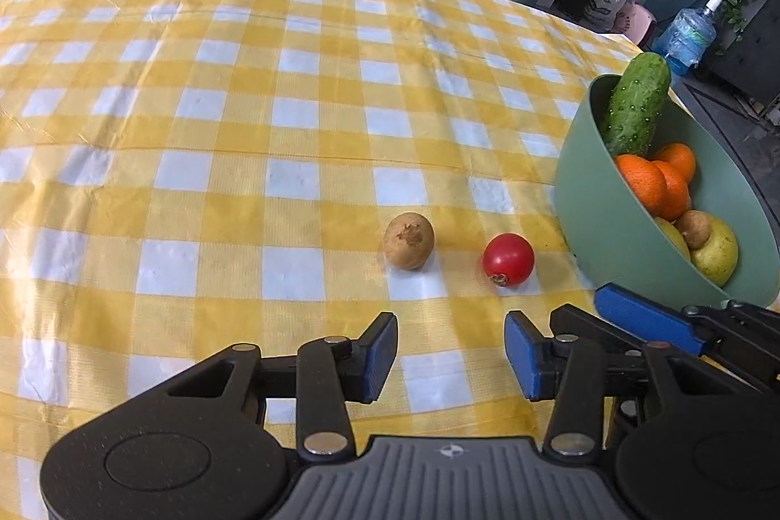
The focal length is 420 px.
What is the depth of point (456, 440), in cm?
6.2
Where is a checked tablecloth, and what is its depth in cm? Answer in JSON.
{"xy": [222, 98], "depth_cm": 23.0}
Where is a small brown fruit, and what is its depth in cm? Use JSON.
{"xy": [408, 240], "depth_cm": 20.2}
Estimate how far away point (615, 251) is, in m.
0.219
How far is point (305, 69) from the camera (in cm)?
27.5
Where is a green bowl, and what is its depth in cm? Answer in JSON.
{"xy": [590, 205], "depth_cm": 22.8}
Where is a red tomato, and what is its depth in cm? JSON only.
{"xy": [508, 261], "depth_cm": 22.1}
